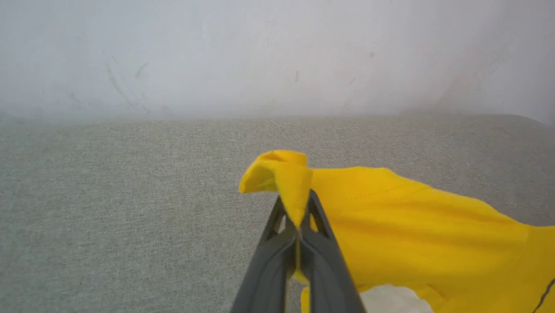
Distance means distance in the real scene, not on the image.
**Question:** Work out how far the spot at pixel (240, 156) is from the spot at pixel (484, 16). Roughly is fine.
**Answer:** 483 mm

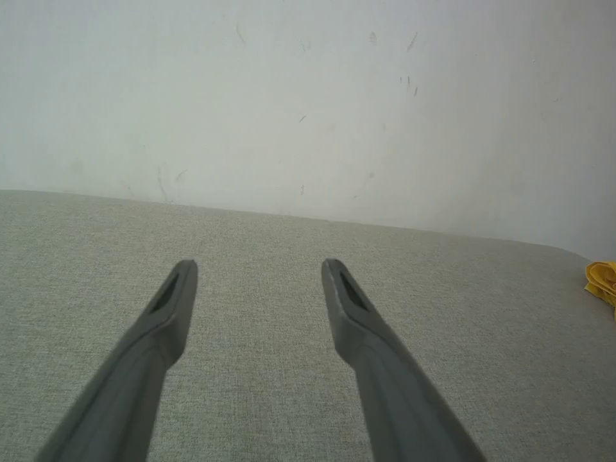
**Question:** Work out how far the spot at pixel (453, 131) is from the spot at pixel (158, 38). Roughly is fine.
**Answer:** 524 mm

